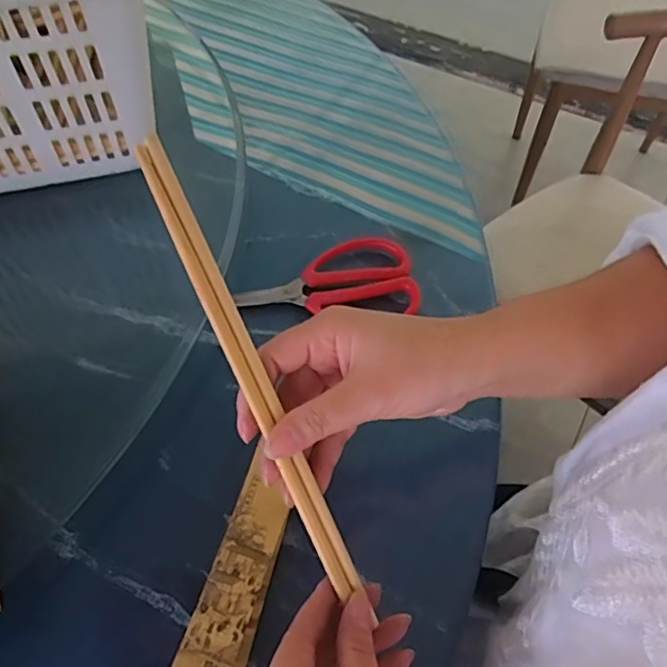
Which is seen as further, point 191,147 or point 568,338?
point 191,147

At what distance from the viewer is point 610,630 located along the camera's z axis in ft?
0.788

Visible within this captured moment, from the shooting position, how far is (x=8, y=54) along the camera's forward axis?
0.389 m

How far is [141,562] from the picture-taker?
0.361 m

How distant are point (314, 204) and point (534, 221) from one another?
1.750 feet

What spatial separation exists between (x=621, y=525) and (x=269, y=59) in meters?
0.686

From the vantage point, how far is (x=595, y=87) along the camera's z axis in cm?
123.3

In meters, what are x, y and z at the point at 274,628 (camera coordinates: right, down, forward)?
(-0.034, 0.172, 0.343)

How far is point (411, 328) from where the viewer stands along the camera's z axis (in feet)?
0.966

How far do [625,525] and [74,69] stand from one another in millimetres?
439

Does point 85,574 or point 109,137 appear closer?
point 85,574

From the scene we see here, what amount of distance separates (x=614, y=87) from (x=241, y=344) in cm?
125.9

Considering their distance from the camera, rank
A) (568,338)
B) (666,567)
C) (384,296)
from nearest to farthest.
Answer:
(666,567) → (568,338) → (384,296)

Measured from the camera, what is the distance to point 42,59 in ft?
1.305

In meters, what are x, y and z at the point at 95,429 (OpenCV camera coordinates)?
(-0.167, 0.068, 0.412)

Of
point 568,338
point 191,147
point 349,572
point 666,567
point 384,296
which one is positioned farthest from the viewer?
point 191,147

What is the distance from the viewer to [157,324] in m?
0.450

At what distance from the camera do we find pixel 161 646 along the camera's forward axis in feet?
1.104

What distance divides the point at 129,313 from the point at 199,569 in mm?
205

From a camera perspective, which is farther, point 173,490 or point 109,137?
point 109,137

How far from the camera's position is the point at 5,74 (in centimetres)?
40.1

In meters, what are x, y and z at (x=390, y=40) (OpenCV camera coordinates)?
(0.215, -1.113, 2.224)

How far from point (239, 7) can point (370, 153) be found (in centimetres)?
41.4
